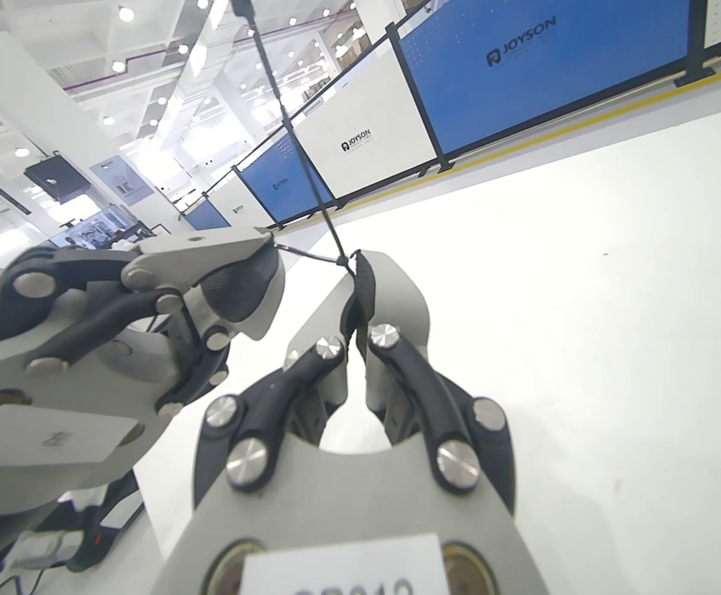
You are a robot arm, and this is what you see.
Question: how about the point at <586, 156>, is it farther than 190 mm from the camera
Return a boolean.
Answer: True

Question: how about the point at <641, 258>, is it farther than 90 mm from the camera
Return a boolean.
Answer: True

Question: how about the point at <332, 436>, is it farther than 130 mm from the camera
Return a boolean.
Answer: True

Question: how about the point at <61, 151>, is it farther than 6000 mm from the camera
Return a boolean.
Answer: False

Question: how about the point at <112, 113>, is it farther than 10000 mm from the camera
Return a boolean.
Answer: False

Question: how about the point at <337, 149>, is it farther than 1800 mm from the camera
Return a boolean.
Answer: True

